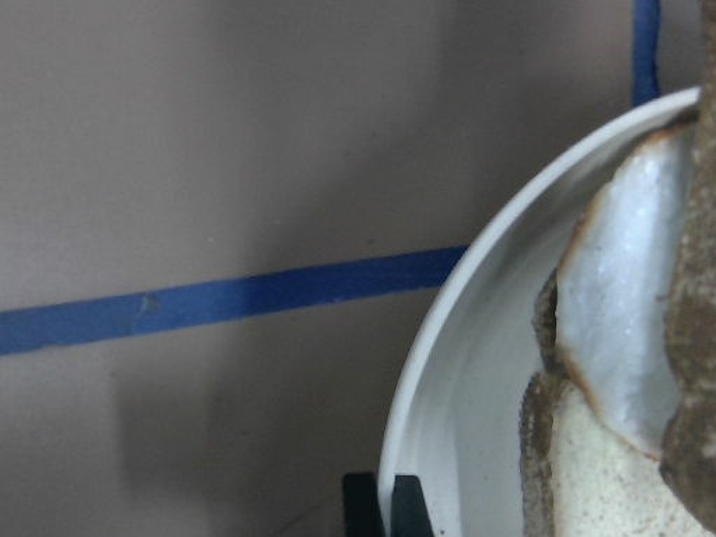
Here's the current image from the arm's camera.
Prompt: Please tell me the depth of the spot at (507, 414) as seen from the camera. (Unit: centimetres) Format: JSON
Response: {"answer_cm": 17.2}

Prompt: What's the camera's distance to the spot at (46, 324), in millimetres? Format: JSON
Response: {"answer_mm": 141}

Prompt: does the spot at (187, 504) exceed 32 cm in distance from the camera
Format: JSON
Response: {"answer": false}

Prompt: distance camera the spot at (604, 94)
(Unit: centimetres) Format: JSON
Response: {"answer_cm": 18.0}

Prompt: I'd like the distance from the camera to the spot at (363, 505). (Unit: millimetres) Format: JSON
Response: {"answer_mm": 140}

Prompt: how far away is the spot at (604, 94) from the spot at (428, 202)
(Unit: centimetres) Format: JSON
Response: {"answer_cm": 5.9}

